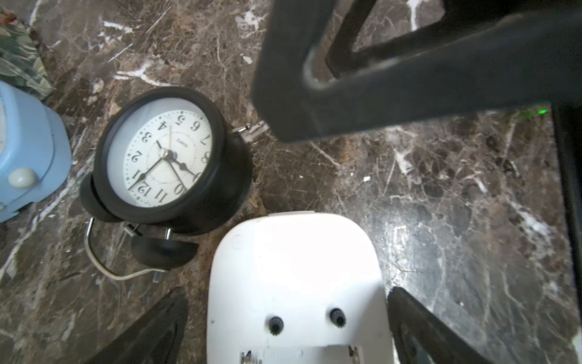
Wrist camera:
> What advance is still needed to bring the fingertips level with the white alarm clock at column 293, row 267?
approximately 10 millimeters
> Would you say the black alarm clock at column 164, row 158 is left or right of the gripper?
left
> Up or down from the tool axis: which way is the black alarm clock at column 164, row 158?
up
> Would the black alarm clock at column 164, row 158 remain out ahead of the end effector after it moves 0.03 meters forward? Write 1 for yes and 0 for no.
1
